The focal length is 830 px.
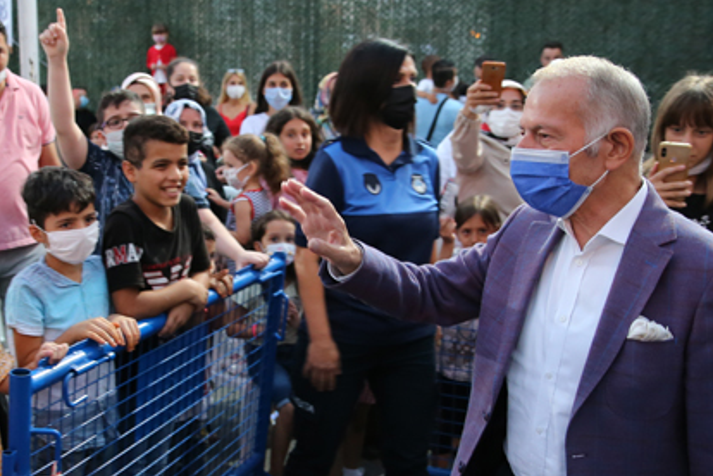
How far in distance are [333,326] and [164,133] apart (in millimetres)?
1008

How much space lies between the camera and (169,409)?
3.13 metres

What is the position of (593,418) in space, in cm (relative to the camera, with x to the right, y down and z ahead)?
(52, 40, 192)

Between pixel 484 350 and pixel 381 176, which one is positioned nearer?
pixel 484 350

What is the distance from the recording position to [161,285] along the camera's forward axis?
3.13m

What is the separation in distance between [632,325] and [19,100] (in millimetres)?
3718

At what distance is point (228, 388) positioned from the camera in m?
3.67

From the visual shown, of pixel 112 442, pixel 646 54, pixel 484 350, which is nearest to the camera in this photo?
pixel 484 350

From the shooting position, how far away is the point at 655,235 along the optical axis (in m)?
1.95

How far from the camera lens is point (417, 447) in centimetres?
348

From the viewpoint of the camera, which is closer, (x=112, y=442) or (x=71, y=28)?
(x=112, y=442)

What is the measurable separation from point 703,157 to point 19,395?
2.86 metres

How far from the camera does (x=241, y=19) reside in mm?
11705

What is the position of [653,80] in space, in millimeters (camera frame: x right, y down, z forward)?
(3138, -1669, 9729)

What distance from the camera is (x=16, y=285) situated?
2899 mm

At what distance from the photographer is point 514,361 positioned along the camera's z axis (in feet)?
7.13

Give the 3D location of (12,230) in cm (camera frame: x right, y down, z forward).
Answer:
(-188, -5, 437)

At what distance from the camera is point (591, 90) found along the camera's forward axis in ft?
6.60

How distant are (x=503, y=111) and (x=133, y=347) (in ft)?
10.8

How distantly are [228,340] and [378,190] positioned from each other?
976mm

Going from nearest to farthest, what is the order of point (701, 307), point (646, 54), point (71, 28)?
1. point (701, 307)
2. point (646, 54)
3. point (71, 28)

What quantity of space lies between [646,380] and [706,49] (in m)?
8.54

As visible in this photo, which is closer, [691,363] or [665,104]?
[691,363]
